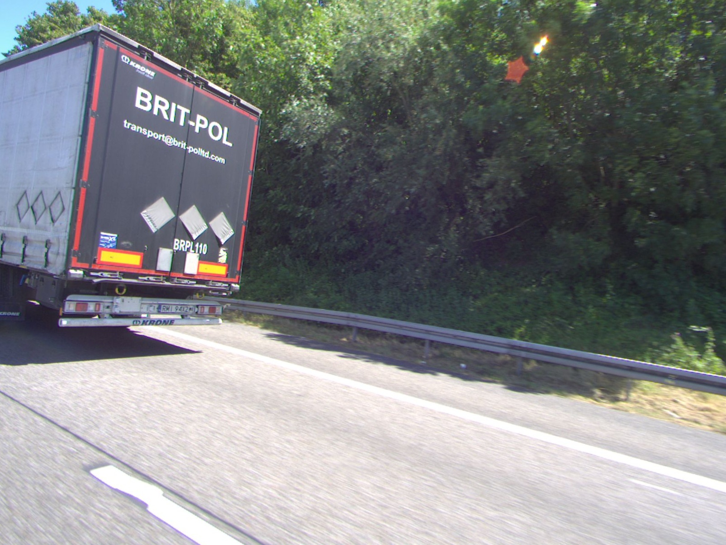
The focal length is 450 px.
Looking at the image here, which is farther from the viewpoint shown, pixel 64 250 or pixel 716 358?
pixel 716 358

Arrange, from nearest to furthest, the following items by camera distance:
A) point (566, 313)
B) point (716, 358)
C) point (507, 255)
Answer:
point (716, 358) < point (566, 313) < point (507, 255)

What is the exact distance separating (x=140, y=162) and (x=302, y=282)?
11747 mm

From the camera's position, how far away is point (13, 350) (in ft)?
20.4

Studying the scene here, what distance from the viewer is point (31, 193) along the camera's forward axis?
6112 millimetres

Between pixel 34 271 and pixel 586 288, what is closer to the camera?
pixel 34 271

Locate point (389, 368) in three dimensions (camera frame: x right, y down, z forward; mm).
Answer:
(495, 1729, 8306)

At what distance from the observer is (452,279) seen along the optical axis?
47.9ft

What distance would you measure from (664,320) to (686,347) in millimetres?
1114

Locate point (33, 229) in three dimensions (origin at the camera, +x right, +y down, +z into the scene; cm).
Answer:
(-422, -53, 600)

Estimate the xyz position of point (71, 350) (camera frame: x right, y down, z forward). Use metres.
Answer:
(-4.19, 1.09, 6.66)

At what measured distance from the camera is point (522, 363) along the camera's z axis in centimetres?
897

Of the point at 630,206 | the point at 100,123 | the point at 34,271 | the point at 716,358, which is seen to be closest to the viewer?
the point at 100,123

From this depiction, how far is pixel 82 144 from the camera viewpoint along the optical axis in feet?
17.9

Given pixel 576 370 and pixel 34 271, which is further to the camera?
pixel 576 370

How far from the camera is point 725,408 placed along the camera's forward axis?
776cm

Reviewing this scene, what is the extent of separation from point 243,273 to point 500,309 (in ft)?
25.7

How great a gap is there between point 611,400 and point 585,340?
2.66 metres

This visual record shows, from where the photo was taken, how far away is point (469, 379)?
323 inches

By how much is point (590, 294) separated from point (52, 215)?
11.9 m

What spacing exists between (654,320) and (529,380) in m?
4.47

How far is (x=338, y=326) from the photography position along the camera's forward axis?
13314 millimetres

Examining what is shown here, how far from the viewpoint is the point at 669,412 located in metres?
7.29
